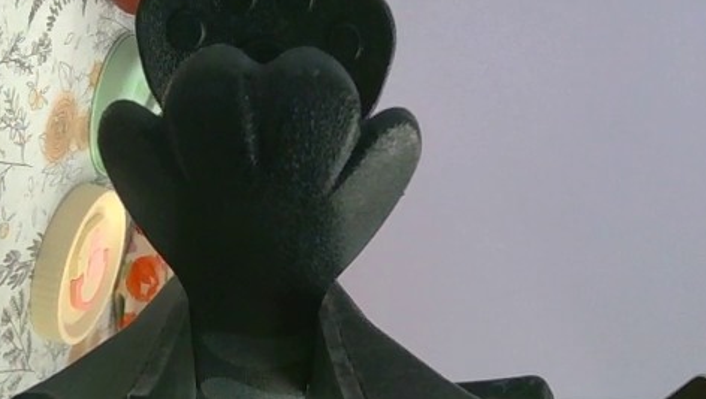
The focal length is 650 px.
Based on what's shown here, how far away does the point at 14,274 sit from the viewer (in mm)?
364

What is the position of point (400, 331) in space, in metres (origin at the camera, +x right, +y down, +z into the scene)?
(0.056, 0.164, 0.819)

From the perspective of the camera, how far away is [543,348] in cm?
83.2

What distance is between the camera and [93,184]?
460 mm

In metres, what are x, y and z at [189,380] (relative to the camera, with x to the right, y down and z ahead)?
(-0.027, 0.030, 0.104)

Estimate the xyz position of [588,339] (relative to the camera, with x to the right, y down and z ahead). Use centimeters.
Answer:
(28.6, 17.3, 83.6)

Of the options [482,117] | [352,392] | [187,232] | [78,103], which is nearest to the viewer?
[352,392]

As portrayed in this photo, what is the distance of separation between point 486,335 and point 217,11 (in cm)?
76.7

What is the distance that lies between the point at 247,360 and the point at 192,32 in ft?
0.20

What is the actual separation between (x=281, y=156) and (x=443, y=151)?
75.6cm

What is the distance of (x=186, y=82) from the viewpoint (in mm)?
89

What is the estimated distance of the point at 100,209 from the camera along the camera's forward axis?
1.446ft

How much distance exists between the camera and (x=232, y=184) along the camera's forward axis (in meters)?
0.10

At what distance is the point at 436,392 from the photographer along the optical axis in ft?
0.26

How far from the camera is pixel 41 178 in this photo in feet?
1.22

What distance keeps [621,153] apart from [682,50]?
0.15m

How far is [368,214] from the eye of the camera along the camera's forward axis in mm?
108

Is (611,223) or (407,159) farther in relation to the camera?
(611,223)

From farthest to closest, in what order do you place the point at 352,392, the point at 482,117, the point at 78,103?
the point at 482,117 > the point at 78,103 > the point at 352,392

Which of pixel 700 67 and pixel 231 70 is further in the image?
pixel 700 67

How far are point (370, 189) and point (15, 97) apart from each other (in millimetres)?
287

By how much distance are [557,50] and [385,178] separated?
0.81 m

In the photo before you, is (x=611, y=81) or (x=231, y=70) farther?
(x=611, y=81)
